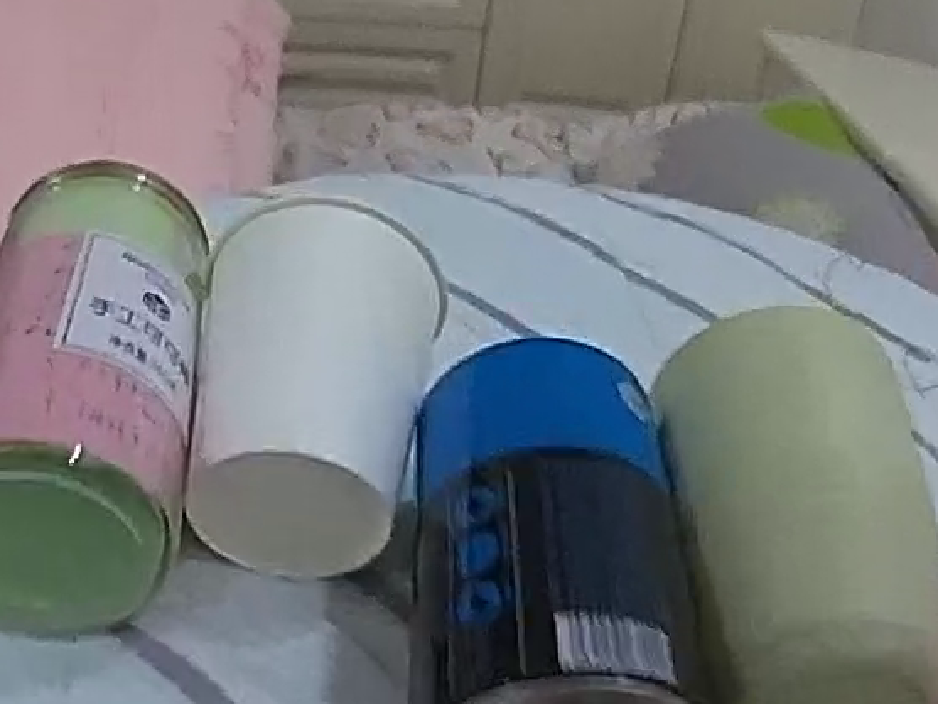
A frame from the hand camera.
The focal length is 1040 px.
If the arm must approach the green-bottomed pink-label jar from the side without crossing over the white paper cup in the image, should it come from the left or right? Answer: left
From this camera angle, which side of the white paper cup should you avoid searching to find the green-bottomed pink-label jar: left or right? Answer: right
